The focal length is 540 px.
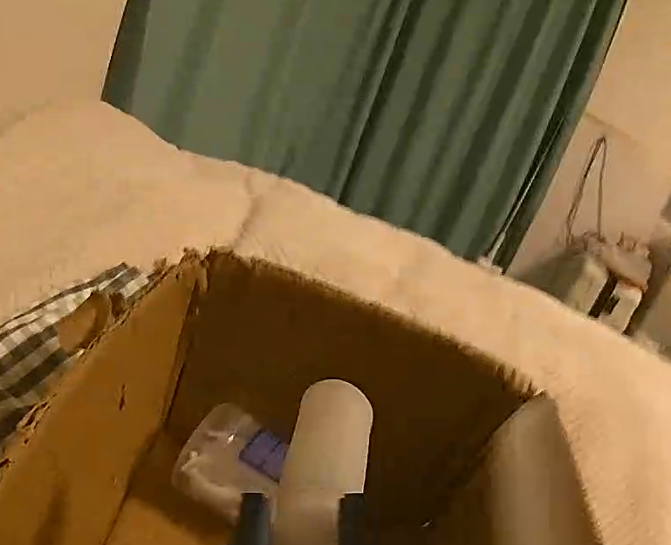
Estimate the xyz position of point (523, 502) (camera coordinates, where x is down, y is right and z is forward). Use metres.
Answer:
(0.116, 0.100, 0.249)

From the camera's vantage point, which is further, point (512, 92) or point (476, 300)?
point (512, 92)

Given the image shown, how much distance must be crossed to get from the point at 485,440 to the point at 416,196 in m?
2.137

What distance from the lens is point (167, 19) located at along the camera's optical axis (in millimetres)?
962

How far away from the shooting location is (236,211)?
1.990 ft

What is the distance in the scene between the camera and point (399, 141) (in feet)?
7.682

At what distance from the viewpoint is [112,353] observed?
18.6 cm

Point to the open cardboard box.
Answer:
(80,475)

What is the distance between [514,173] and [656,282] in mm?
752

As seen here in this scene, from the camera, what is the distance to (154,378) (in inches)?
10.19

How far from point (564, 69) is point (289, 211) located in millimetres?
1886

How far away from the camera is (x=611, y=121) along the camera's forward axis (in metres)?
1.977

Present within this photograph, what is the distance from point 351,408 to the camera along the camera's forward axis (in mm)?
142

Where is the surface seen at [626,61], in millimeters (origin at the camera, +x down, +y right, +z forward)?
(-935, 1207, 1892)

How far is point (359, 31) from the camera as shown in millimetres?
2058

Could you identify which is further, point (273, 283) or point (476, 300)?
point (476, 300)

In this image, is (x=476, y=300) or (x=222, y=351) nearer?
(x=222, y=351)

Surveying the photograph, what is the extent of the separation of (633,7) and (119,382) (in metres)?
2.427

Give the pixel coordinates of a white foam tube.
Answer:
(325, 466)
